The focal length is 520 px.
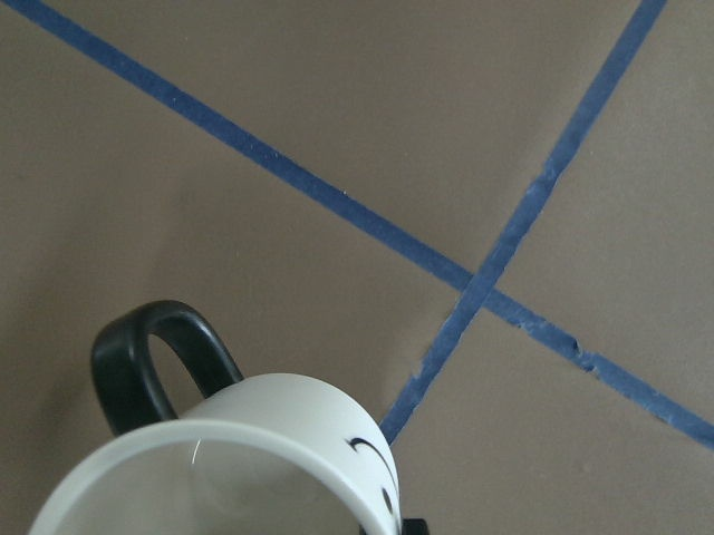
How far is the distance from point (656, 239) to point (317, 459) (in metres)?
0.185

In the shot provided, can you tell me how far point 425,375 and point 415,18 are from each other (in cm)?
15.7

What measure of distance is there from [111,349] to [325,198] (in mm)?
120

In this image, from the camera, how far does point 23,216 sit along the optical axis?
227 millimetres

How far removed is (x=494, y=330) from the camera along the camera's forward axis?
8.84 inches

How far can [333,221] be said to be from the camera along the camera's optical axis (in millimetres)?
227

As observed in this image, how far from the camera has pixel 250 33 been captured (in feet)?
0.752

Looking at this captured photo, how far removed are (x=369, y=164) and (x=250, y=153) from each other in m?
0.052

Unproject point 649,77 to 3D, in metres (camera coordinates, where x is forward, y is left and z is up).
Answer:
(0.227, -0.129, 0.085)

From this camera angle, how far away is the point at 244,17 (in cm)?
23.0

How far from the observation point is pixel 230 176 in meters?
0.227

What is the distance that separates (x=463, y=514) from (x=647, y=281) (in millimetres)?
128

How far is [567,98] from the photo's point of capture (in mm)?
227

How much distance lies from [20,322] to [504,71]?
0.239 metres

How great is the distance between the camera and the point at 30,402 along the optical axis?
22.5cm

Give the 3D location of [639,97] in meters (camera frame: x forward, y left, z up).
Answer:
(0.227, -0.124, 0.076)

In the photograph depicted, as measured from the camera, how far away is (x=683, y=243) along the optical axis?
0.225m

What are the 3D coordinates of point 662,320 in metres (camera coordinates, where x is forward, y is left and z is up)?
(0.224, -0.132, -0.022)
